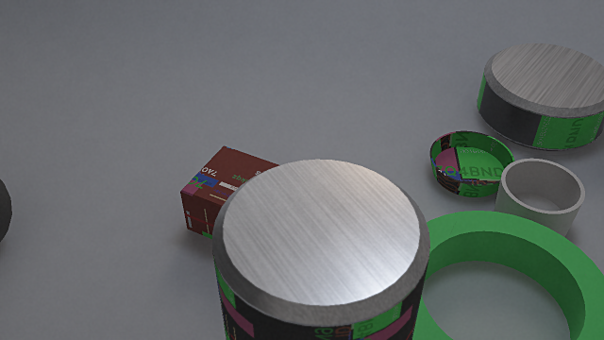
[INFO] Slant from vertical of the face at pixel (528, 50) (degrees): 90°
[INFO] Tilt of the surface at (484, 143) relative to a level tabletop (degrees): 75°
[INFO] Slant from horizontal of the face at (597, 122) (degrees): 89°
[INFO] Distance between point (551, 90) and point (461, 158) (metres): 0.07 m
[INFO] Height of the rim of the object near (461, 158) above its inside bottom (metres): 0.01 m
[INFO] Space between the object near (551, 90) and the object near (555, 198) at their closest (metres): 0.04 m
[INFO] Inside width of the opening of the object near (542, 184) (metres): 0.04 m
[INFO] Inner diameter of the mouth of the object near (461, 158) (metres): 0.05 m
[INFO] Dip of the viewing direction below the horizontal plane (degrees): 42°
